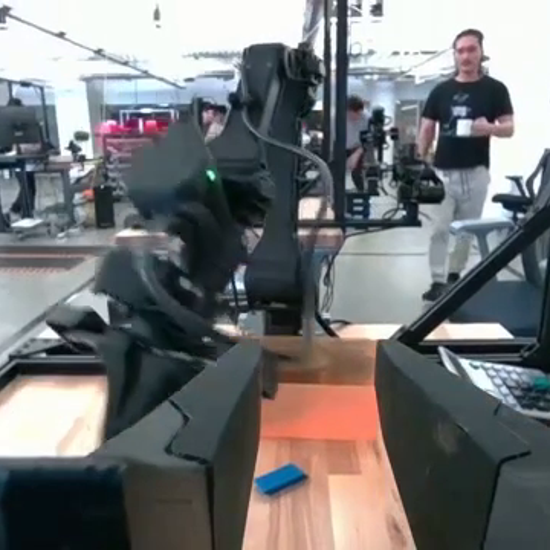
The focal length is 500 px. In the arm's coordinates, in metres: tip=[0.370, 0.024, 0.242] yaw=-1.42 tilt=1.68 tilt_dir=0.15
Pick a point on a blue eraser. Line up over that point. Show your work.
Blue eraser: pixel (286, 475)
Spot straight below the gripper: below the picture
Error right in the picture ~ -0.013 m
Error up in the picture ~ 0.307 m
Picture right, in the arm's axes = (cos(yaw), sin(yaw)) = (cos(-1.42), sin(-1.42)) = (0.150, -0.989)
Picture up, in the arm's axes = (-sin(yaw), cos(yaw)) = (0.989, 0.150)
Move = error right * picture right + error up * picture up = -0.013 * (0.150, -0.989) + 0.307 * (0.989, 0.150) = (0.302, 0.059) m
New position = tip + move = (0.370, 0.024) + (0.302, 0.059) = (0.672, 0.083) m
Length of the move = sqrt(0.302**2 + 0.059**2) = 0.308 m
Lined up to begin with (within 0.02 m)? 0.308 >= 0.02, so no
